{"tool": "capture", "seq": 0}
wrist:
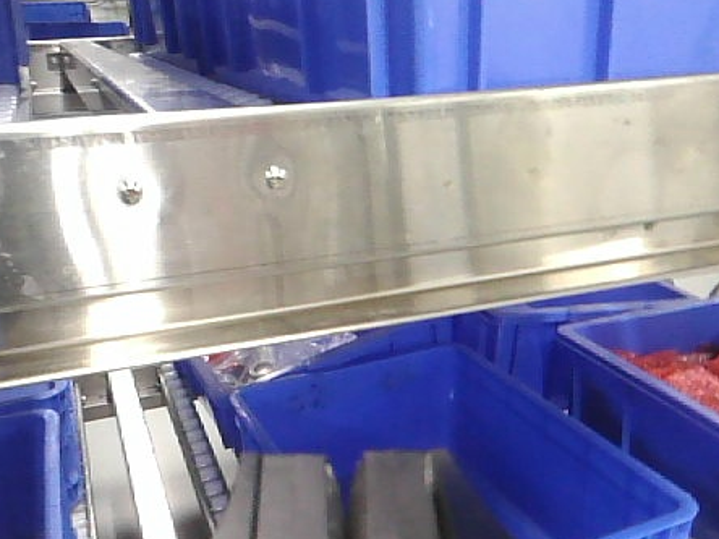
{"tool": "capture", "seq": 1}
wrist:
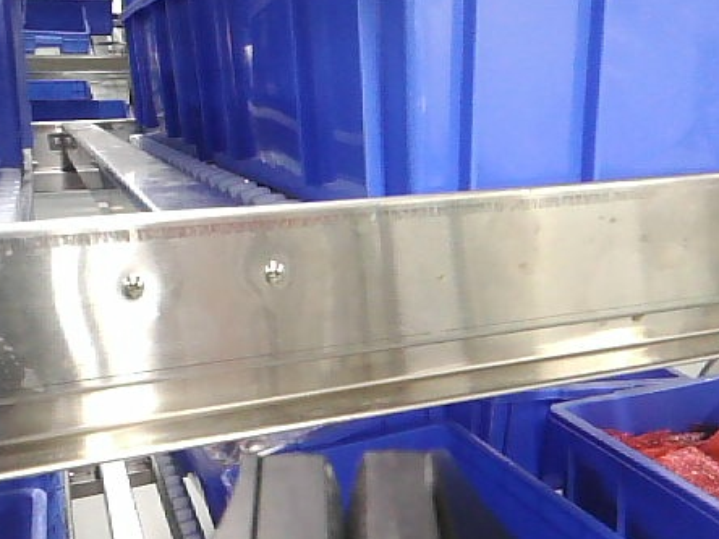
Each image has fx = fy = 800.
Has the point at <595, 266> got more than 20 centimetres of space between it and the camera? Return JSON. {"result": true}
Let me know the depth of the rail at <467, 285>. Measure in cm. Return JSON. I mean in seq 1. {"result_cm": 37.5}
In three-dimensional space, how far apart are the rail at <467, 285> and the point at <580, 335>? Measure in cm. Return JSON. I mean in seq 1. {"result_cm": 7.2}
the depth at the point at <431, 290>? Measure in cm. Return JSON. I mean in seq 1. {"result_cm": 36.7}
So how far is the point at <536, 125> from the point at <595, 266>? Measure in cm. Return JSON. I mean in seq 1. {"result_cm": 7.6}
